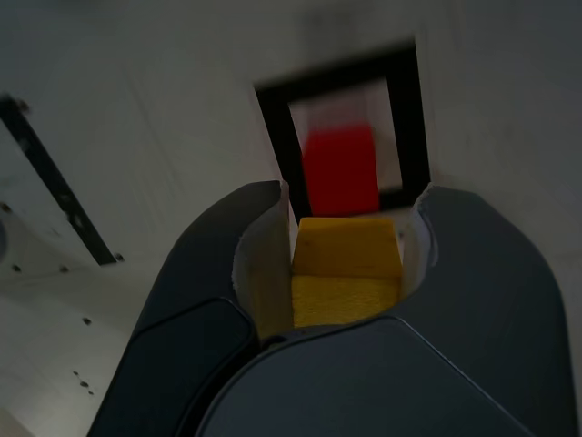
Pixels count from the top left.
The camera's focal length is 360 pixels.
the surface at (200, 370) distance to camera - 6.4 centimetres
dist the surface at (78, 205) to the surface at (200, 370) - 27.4 centimetres
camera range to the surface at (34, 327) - 38.0 centimetres
